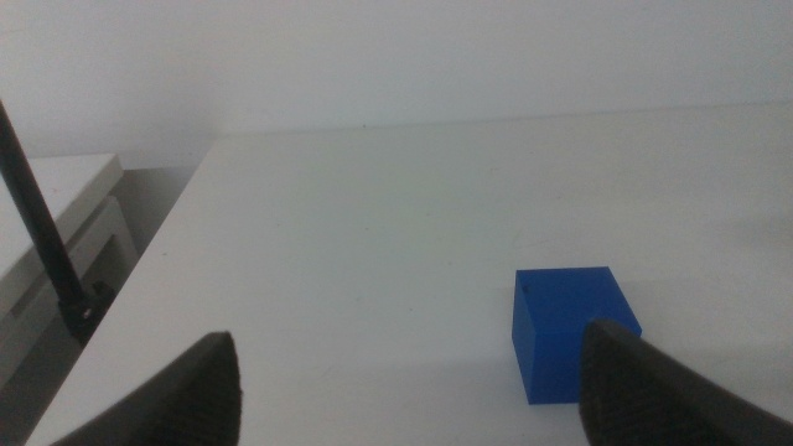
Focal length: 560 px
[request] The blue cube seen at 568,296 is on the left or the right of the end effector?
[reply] Right.
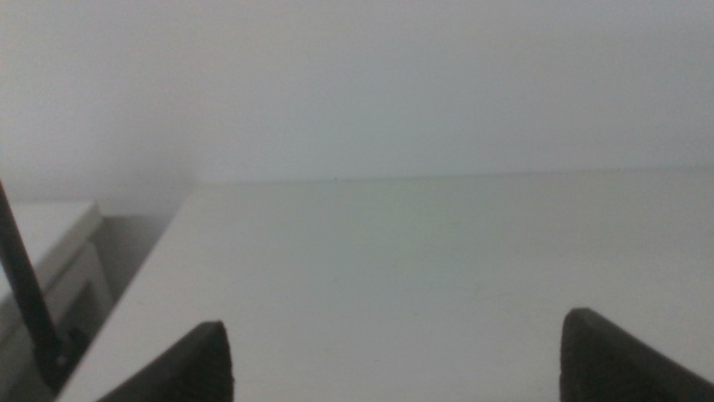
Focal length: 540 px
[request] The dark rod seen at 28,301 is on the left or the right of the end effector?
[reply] Left.
